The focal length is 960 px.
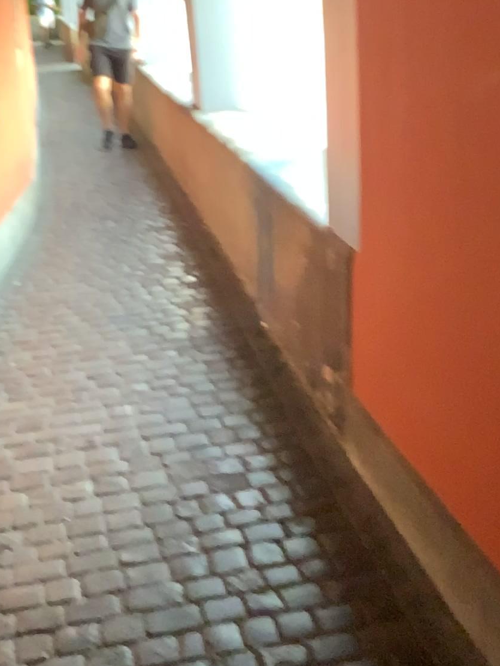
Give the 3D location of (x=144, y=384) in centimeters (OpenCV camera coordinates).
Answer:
(-38, 18, 348)

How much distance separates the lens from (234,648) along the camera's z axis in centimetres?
213

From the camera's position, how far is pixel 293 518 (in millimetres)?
2594

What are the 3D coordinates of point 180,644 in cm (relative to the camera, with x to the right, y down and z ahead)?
(-15, 67, 216)

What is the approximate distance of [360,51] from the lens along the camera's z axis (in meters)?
2.41

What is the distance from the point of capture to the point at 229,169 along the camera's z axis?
183 inches

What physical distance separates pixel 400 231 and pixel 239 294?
6.81ft

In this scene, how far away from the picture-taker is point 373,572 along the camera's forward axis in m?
2.36

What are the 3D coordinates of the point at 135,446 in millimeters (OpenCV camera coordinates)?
(-355, 352, 3031)

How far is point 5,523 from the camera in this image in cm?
266

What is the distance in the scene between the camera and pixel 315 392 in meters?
3.21

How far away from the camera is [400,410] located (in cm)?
245

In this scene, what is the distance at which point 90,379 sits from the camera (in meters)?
3.54
